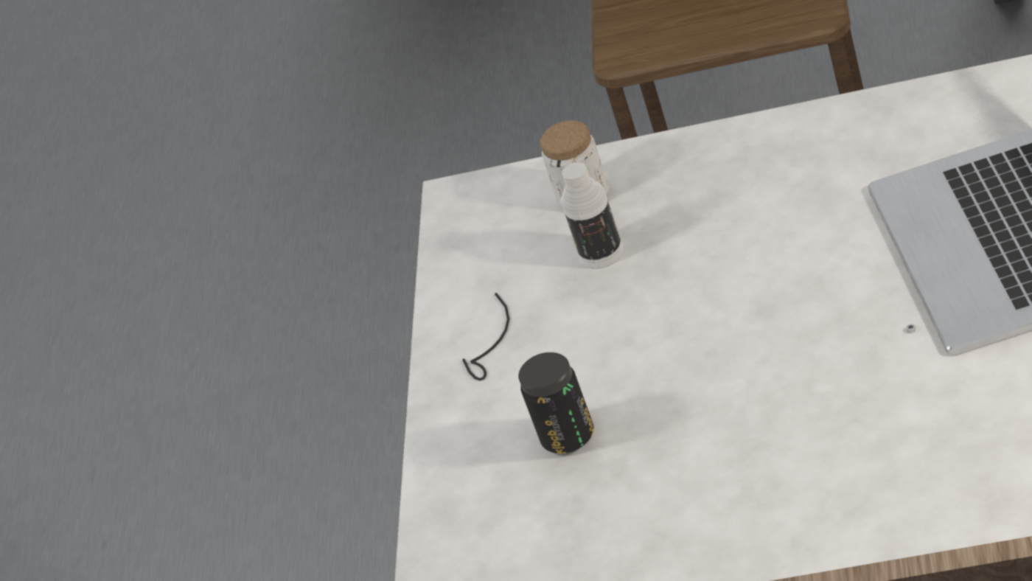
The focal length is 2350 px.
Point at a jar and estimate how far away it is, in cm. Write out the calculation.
Pixel: (555, 402)
Edge pixels: (537, 354), (572, 450)
Size in pixels = √((572 − 537)² + (450 − 354)²) = 102 px
Actual size ≈ 11.6 cm
Depth = focal length × actual size / size in pixels = 2350 × 11.6 / 102 = 267.3 cm
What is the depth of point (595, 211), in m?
2.799
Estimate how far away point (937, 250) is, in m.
2.697
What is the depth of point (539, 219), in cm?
295.6
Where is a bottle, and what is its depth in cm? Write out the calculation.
Pixel: (590, 218)
Edge pixels: (567, 222), (610, 208)
Size in pixels = √((610 − 567)² + (222 − 208)²) = 45 px
Actual size ≈ 5.4 cm
Depth = focal length × actual size / size in pixels = 2350 × 5.4 / 45 = 282.0 cm
